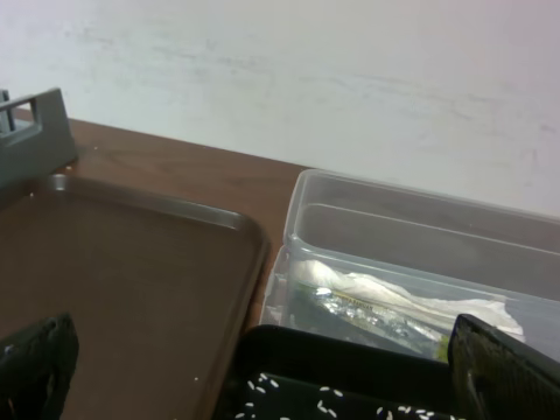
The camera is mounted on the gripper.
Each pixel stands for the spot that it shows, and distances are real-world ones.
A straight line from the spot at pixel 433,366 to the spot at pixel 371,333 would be 5.6 cm long.
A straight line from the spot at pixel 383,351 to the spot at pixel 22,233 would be 34.7 cm long.
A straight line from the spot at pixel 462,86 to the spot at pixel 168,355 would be 50.4 cm long.
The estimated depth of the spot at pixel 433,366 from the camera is 26.2 cm.
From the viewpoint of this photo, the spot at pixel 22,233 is 35.9 cm away.
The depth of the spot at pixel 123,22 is 56.0 cm.
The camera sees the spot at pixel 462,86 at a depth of 53.3 cm.
